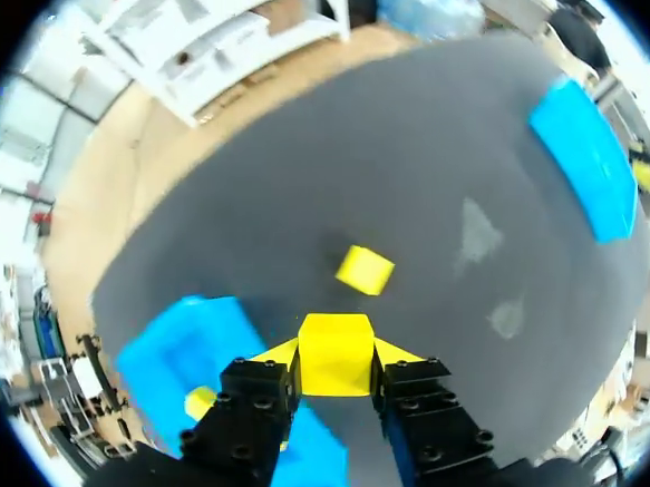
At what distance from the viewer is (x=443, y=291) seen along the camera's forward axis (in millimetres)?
201

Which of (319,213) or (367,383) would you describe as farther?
(319,213)

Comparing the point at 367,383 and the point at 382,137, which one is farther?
the point at 382,137

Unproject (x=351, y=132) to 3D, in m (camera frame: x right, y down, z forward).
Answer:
(0.028, -0.120, 0.231)

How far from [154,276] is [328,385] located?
0.265 m

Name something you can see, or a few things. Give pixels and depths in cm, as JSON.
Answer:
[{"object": "yellow cube", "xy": [336, 339], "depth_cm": 10.0}]

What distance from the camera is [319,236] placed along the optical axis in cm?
22.2

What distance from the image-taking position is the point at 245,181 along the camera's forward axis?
0.781 feet

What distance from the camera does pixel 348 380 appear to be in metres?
0.097

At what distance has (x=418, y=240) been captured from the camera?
0.690ft

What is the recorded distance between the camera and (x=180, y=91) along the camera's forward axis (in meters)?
0.875

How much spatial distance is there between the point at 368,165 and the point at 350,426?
0.898 feet

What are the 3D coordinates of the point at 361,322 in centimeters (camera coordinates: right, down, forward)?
(1.9, 4.0, 11.4)

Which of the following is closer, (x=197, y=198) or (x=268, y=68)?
(x=197, y=198)

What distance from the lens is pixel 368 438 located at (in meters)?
0.186

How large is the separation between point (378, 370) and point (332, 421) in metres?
0.168

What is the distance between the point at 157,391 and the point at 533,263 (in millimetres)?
467

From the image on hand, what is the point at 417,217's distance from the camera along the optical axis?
0.213 metres
